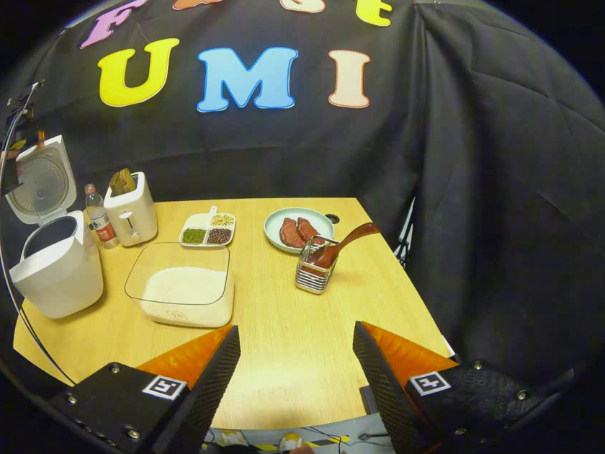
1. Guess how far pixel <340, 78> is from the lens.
About 69.7 centimetres.
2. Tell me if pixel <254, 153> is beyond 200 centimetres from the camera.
No.
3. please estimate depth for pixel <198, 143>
About 73.7 centimetres.
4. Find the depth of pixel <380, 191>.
About 94.6 centimetres.
